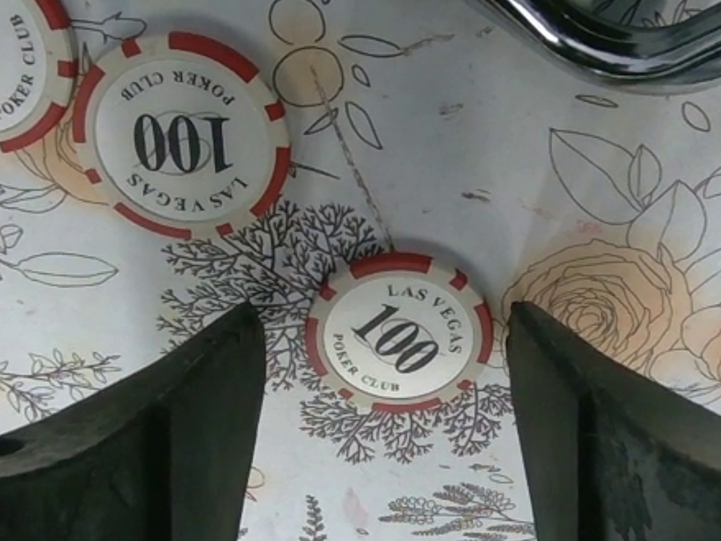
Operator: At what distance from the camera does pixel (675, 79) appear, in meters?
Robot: 0.105 m
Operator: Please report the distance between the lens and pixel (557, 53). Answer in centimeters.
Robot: 11.4 cm
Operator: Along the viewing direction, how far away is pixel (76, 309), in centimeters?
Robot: 15.6 cm
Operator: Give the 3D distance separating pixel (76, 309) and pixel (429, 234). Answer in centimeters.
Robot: 7.8 cm
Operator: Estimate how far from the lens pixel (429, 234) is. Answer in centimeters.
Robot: 14.2 cm
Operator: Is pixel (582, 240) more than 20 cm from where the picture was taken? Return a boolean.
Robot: False
